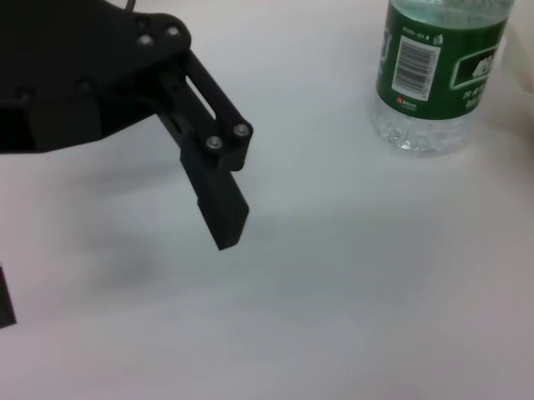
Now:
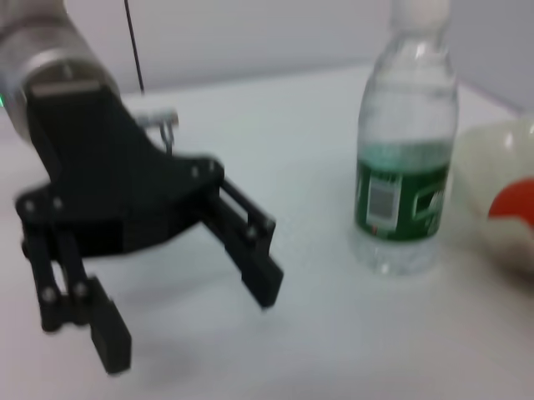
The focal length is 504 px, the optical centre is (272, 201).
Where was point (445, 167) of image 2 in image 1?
[499, 26]
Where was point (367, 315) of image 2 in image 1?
[380, 200]
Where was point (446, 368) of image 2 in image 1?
[464, 266]
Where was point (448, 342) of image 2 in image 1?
[470, 235]
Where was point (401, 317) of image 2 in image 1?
[420, 204]
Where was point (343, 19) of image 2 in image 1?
out of view
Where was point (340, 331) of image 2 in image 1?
[348, 217]
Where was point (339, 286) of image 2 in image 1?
[351, 165]
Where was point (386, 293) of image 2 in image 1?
[405, 176]
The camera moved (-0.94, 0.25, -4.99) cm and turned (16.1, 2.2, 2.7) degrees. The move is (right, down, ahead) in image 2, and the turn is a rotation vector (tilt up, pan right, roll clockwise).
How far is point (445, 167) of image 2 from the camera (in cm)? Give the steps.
Match in image 1: (499, 26)
Lens distortion: small
Without the rotation = (499, 26) rotated by (-16.1, -2.2, -2.7) degrees = (459, 166)
Shift in x = 459 - 445 = 14 px
Pixels from centre = 459 - 272 = 187 px
Depth = (focal length * move right - pixels from centre * move ahead) / shift = (504 * (-0.94) - 187 * (-4.99)) / 14 = (-473.76 - (-933.13)) / 14 = 459.37 / 14 = 32.8 cm
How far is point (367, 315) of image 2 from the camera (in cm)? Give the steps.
Match in image 1: (380, 200)
Lens distortion: small
Without the rotation = (380, 200) rotated by (-16.1, -2.2, -2.7) degrees = (367, 340)
Shift in y = 340 - 315 = 25 px
Pixels from centre = 340 - 201 = 139 px
Depth = (focal length * move down - pixels from centre * move ahead) / shift = (504 * 0.25 - 139 * (-4.99)) / 25 = (126 - (-693.61)) / 25 = 819.61 / 25 = 32.8 cm
